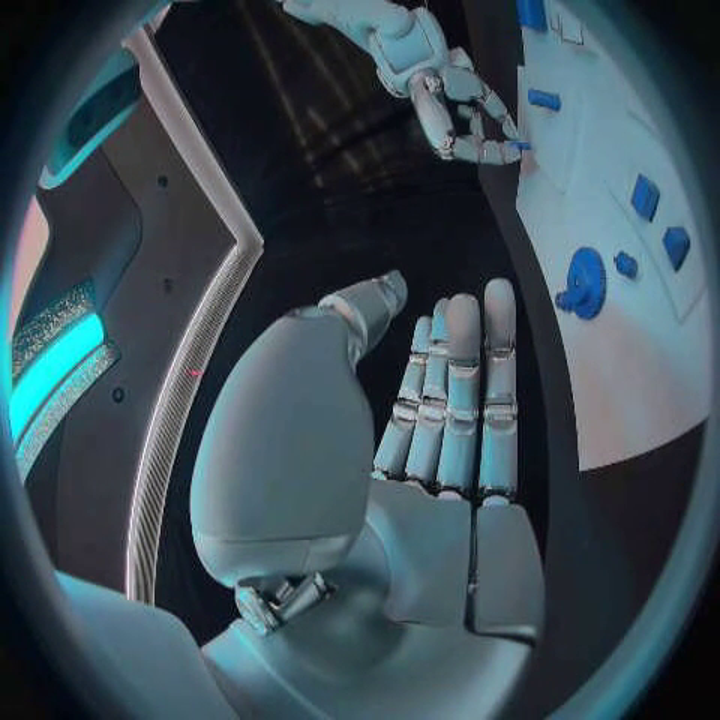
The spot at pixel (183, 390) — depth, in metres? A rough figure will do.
approximately 1.12 m

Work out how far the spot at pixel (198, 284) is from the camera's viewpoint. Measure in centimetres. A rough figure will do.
approximately 119 cm

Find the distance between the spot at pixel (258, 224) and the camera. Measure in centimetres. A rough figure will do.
approximately 151 cm

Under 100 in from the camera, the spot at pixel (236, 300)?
yes

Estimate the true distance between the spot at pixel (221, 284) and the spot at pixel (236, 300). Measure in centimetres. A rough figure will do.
approximately 16 cm

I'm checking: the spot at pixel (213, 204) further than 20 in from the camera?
yes

